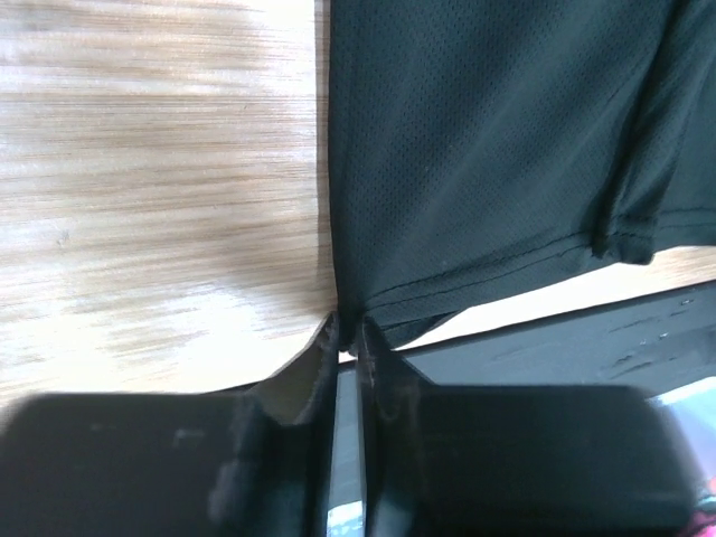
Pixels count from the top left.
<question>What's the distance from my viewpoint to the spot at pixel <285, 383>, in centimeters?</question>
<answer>Roughly 9.0 cm</answer>
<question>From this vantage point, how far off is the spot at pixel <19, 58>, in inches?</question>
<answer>Roughly 3.2 in</answer>
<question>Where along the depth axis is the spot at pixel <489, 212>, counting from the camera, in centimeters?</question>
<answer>Roughly 14.5 cm</answer>
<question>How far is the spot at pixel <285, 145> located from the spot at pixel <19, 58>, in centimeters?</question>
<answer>Roughly 5.4 cm</answer>
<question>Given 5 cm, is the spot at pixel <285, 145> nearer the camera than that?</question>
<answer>Nope</answer>
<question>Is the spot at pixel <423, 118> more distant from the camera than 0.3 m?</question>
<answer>Nope</answer>
